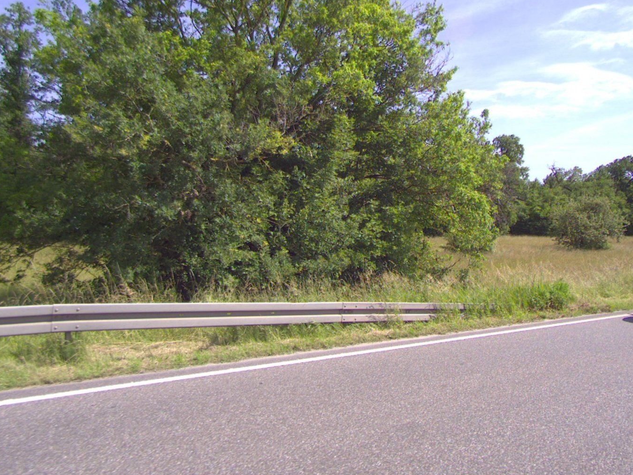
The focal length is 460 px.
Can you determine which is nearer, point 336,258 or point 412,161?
point 336,258

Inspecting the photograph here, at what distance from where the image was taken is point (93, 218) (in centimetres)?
1061

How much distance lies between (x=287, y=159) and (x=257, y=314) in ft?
26.7

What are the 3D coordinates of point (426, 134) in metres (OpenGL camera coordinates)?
(3.63, 3.26, -15.44)

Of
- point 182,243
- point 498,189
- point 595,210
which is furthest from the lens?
point 595,210

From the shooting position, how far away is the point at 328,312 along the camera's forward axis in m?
7.11

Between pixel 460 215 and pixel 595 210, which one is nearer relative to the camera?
pixel 460 215

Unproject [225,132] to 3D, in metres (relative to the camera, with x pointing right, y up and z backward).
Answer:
(-1.74, 1.92, -8.76)

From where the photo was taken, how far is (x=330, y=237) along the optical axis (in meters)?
11.9

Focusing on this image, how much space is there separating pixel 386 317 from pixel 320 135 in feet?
27.4

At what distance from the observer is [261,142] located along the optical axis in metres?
8.45

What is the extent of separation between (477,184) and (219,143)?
8716 millimetres

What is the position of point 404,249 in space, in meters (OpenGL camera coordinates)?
(2.43, -0.33, -13.05)

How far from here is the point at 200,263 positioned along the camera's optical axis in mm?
10356

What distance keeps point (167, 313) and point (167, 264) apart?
4626mm

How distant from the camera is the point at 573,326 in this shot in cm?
835

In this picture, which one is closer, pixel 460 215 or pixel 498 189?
pixel 498 189

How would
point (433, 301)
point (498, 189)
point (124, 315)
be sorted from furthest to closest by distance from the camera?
point (498, 189)
point (433, 301)
point (124, 315)

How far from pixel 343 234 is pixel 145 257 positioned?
5.35 metres

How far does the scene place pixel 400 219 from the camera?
1441 centimetres

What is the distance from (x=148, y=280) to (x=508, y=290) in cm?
740

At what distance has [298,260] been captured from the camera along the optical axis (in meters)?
11.6

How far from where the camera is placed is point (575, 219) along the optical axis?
45945mm
